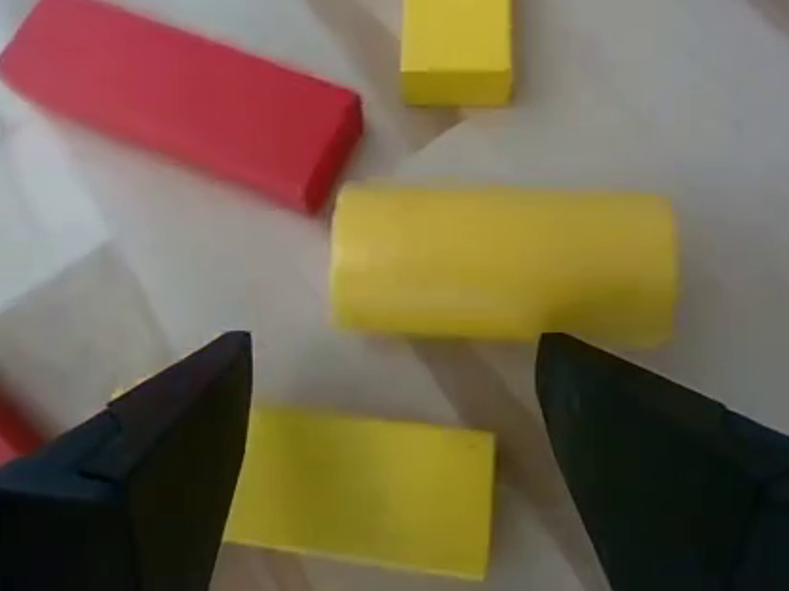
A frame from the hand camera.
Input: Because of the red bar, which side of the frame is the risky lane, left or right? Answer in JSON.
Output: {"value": "left"}
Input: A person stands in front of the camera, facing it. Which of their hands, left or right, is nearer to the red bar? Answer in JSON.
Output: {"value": "right"}
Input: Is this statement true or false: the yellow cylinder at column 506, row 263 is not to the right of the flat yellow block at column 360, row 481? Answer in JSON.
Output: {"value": "false"}
